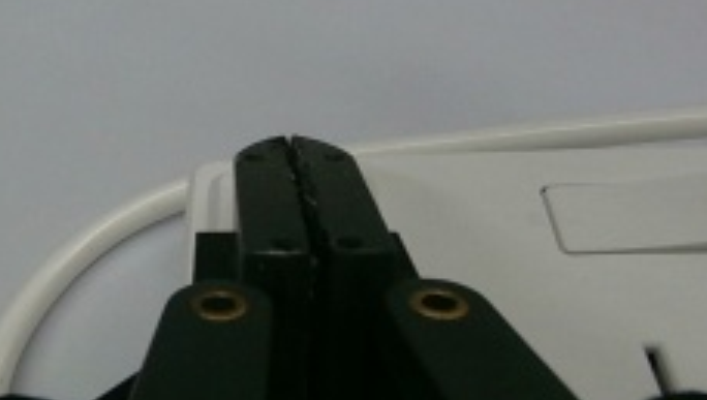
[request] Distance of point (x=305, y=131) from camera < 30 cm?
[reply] yes
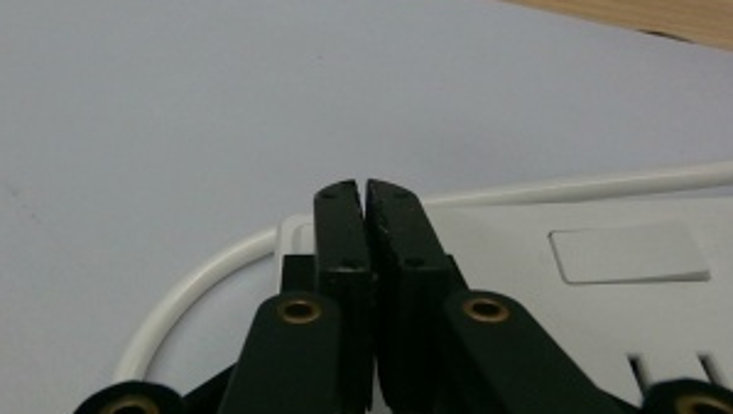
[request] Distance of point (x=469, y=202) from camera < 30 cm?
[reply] yes
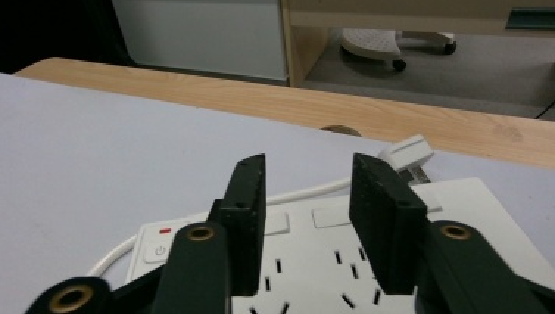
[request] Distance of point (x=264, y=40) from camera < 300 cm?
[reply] yes
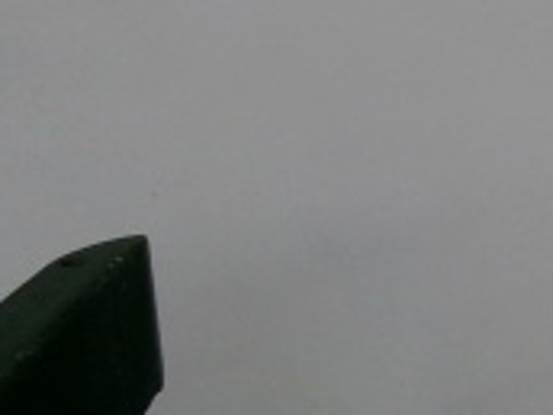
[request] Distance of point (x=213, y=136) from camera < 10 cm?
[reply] no
